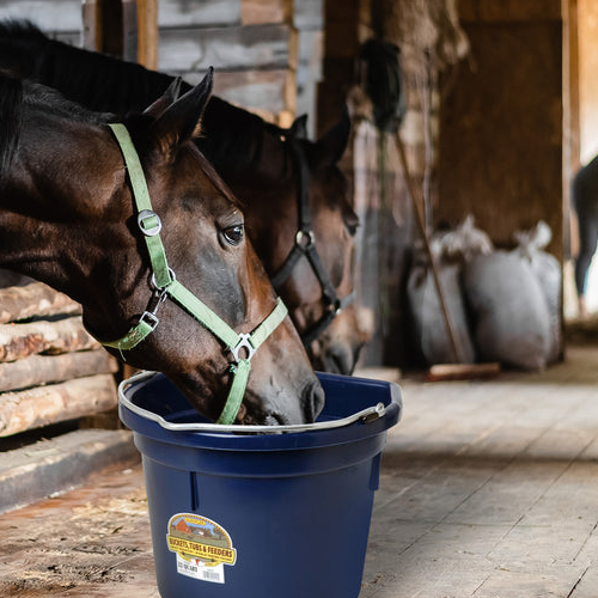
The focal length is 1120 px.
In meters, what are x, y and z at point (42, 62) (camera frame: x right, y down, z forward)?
(-0.71, -0.65, 3.03)

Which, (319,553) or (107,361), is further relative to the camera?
(107,361)

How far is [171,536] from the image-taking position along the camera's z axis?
221cm

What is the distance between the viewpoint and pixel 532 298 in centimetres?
655

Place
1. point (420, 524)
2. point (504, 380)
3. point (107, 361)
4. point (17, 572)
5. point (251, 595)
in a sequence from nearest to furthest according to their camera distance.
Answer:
1. point (251, 595)
2. point (17, 572)
3. point (420, 524)
4. point (107, 361)
5. point (504, 380)

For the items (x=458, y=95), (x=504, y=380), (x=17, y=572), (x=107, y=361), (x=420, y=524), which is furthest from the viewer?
(x=458, y=95)

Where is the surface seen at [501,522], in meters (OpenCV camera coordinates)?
(0.54, 0.59, 3.06)

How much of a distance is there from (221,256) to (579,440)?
2.45m

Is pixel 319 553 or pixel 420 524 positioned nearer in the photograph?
pixel 319 553

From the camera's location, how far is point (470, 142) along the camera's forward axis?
7319mm

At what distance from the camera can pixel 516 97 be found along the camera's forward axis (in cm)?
724

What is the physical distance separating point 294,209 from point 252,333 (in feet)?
4.85

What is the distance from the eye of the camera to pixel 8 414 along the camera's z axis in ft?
10.7

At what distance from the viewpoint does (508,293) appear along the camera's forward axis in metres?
6.54

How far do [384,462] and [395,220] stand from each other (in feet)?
9.41

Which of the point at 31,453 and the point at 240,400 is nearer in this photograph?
the point at 240,400

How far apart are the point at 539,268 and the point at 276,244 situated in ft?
11.6

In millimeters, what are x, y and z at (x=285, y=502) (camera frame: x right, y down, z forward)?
(-26, 375, 2101)

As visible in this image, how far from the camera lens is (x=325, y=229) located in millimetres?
3816

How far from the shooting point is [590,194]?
9.01m

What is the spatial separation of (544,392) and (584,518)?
2609mm

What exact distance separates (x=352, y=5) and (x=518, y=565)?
12.7 ft

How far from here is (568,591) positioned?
2425 mm
